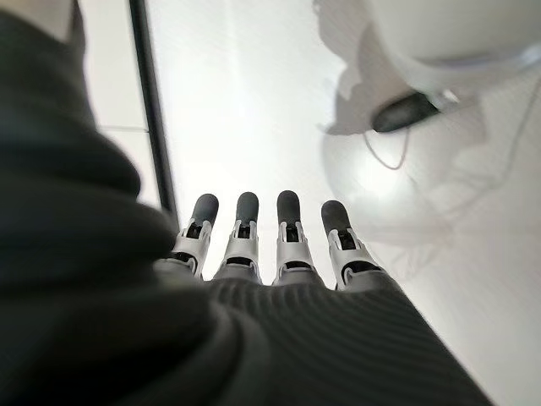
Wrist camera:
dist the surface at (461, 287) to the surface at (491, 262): 7.5 centimeters.
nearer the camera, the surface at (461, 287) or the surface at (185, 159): The surface at (461, 287).
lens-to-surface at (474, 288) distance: 52.5 centimeters.
